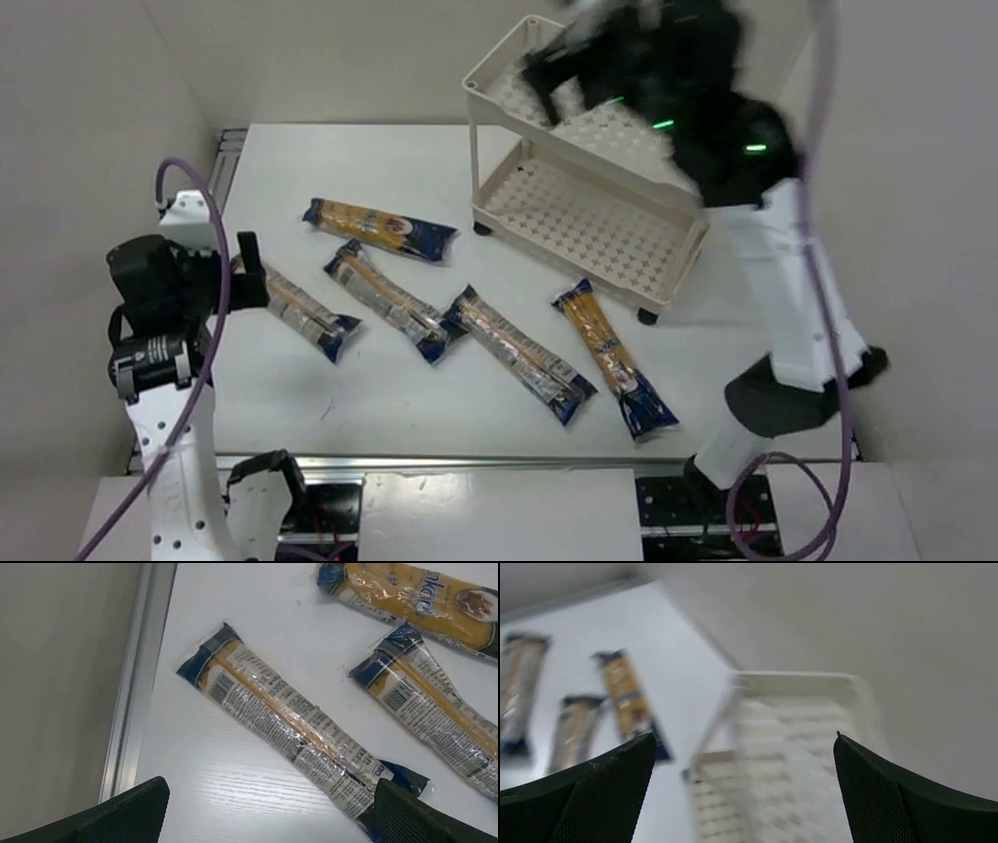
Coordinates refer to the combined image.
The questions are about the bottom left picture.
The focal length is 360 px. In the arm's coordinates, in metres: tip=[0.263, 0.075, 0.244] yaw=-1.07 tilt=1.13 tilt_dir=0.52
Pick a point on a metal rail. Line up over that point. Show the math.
Metal rail: at (142, 676)
Where the gripper would land: (289, 813)
Error right in the image: about -0.178 m
Error up in the image: about 0.161 m
Image right, in the arm's axes = (cos(yaw), sin(yaw)) = (cos(-1.07), sin(-1.07)) = (0.480, -0.877)
Image up, in the arm's axes = (-sin(yaw), cos(yaw)) = (0.877, 0.480)
Move = error right * image right + error up * image up = -0.178 * (0.480, -0.877) + 0.161 * (0.877, 0.480) = (0.056, 0.233) m
New position = tip + move = (0.263, 0.075) + (0.056, 0.233) = (0.319, 0.308) m
Length of the move = sqrt(0.056^2 + 0.233^2) = 0.240 m
Already lined up (within 0.02 m)? 0.240 >= 0.02, so no
